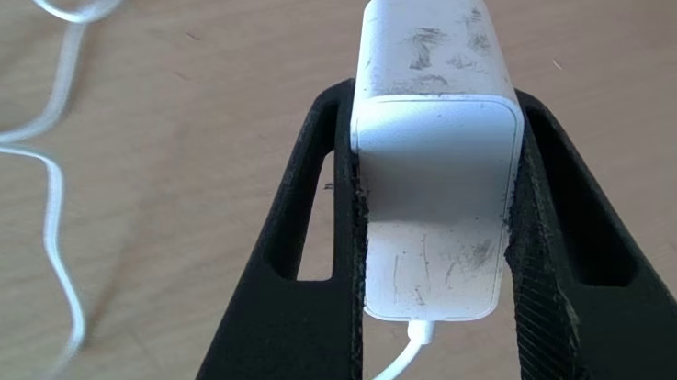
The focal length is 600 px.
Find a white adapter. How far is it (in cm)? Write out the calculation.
Position in the image: (435, 106)
Endpoints: (357, 156), (519, 156)
Size in the image = 519 - 357 = 162 px
Physical size ≈ 2.8 cm
Distance = focal length × physical size / size in the image = 600 × 2.8 / 162 = 10.4 cm
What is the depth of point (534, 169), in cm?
9.9
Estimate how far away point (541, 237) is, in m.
0.090
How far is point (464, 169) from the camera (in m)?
0.106
